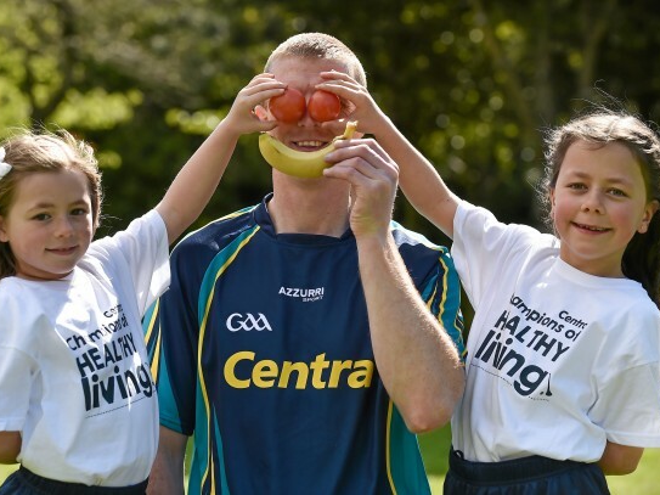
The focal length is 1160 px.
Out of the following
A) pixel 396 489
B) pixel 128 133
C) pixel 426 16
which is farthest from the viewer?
pixel 128 133

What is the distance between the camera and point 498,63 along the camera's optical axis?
913 inches

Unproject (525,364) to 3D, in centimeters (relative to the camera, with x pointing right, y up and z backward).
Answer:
(67, -40, -400)

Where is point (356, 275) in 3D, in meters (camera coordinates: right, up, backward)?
(0.09, -0.10, -3.98)

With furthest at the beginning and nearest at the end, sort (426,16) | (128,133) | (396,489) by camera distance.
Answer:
1. (128,133)
2. (426,16)
3. (396,489)

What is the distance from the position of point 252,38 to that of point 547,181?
21.0 metres

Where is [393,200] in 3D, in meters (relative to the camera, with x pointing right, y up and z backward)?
(0.20, 0.15, -3.65)

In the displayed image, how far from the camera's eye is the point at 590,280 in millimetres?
4094

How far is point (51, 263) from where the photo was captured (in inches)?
149

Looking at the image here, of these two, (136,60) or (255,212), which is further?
(136,60)

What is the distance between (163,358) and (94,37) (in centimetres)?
2643

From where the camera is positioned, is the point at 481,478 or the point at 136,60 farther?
the point at 136,60

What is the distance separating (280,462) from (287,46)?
1428 mm

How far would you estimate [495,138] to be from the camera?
29.1m

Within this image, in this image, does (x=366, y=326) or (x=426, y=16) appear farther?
(x=426, y=16)

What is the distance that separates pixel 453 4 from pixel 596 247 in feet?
71.1

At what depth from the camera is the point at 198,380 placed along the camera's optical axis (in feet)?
13.1

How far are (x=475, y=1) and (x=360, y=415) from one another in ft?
63.4

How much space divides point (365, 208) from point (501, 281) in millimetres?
875

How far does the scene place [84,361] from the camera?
3693 millimetres

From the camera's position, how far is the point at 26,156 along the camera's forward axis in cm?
391

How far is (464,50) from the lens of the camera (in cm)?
2767

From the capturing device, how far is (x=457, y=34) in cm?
2716
